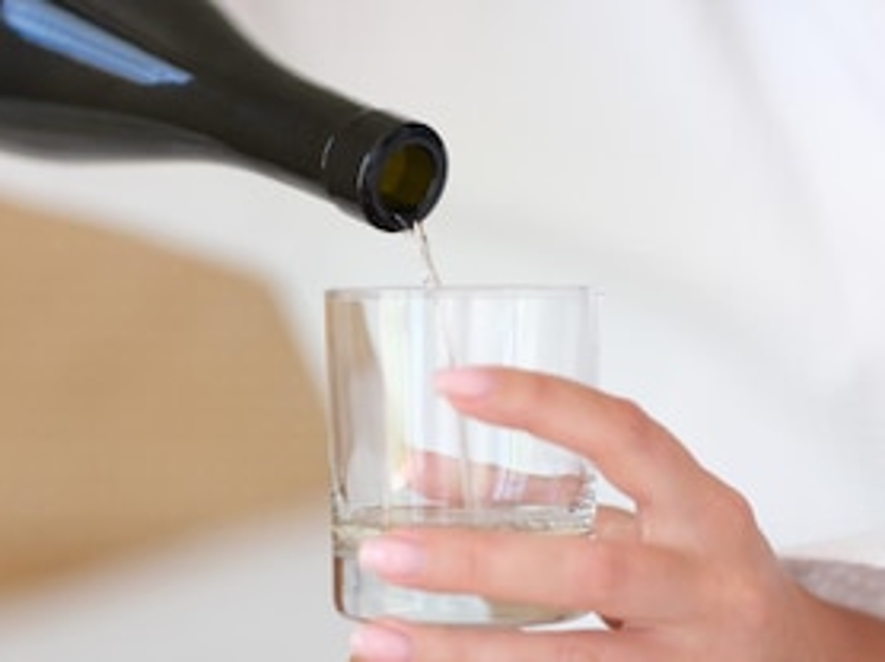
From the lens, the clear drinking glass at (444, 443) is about 1.196 meters away.
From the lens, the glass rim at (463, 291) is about 1.186 meters away.
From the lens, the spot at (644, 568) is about 1.231 meters away.
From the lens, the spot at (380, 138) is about 1.293 meters away.
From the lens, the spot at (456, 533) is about 1.187 meters away.
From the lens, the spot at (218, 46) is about 1.479 meters away.
